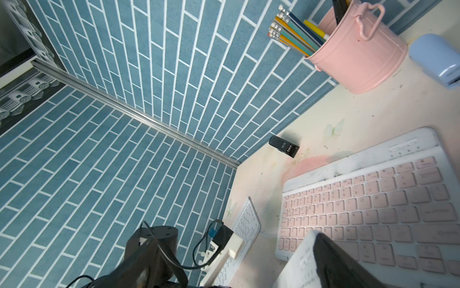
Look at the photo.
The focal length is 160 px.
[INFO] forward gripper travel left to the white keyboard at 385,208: 0.07 m
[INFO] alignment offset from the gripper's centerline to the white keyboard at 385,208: 0.17 m to the right / 0.05 m down
